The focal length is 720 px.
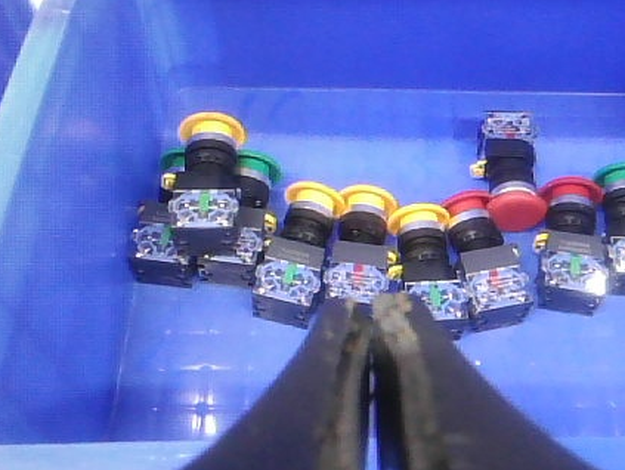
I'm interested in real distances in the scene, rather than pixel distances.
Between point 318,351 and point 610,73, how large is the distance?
466mm

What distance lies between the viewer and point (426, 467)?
0.074 meters

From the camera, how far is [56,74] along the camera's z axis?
31.6 cm

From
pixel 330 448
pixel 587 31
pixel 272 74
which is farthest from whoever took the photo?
pixel 272 74

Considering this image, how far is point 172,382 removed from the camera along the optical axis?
0.403 m

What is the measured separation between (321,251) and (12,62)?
0.193m

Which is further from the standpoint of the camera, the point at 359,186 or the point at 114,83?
the point at 359,186

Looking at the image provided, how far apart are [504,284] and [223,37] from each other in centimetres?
24.3

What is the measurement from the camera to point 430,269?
404 millimetres

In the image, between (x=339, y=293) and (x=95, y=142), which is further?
(x=339, y=293)

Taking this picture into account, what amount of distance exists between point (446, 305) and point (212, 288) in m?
0.137

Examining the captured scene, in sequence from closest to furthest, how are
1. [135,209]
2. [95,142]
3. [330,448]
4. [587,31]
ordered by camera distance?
[330,448] < [95,142] < [135,209] < [587,31]

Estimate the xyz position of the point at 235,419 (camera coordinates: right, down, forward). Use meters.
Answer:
(-0.039, 0.095, 0.392)

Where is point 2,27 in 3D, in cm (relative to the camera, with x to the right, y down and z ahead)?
(-15.9, -10.8, 38.4)

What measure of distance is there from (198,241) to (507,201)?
0.597 ft

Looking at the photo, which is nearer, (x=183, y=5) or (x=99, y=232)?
(x=99, y=232)

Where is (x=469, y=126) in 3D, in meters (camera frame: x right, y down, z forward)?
(0.110, -0.076, 0.497)

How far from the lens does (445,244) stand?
0.419 m

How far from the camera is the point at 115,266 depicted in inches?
15.64

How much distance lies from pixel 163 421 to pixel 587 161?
12.27 inches

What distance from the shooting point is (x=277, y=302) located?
1.319ft

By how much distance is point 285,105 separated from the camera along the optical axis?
0.509 m

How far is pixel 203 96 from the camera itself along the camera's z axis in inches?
20.19
